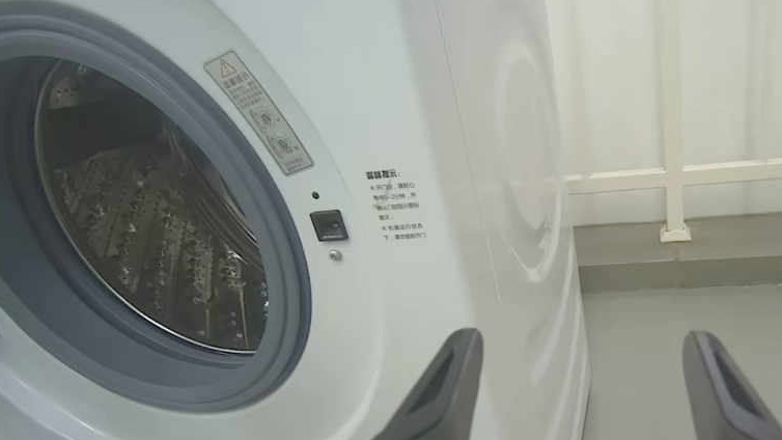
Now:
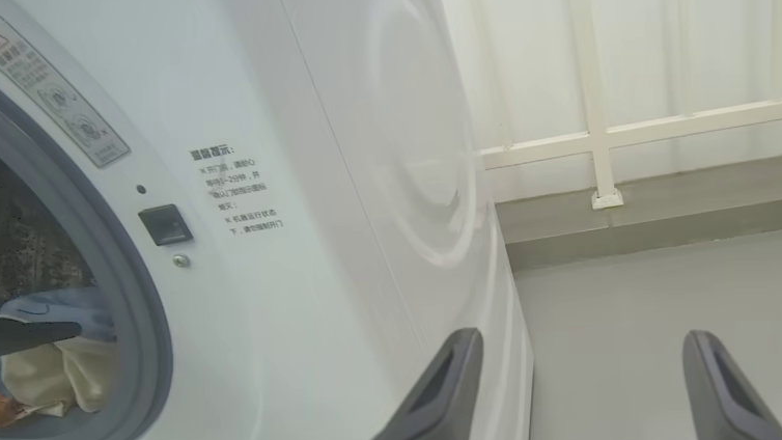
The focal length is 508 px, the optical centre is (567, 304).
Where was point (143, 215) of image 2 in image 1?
[313, 216]
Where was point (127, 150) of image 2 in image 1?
[311, 164]
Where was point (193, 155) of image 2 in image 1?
[367, 174]
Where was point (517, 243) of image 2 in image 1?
[586, 266]
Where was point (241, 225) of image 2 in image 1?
[393, 233]
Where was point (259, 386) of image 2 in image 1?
[378, 366]
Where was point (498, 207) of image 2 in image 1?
[575, 230]
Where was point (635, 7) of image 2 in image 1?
[722, 55]
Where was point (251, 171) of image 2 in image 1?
[410, 192]
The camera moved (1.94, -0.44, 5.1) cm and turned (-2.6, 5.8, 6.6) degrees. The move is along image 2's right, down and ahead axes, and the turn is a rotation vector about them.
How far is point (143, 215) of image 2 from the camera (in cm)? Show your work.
In image 1: (313, 216)
Lens distortion: too large to triangulate
Depth ~ 28.0 cm
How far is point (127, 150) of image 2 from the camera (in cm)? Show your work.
In image 1: (311, 164)
Lens distortion: too large to triangulate
Depth ~ 26.4 cm
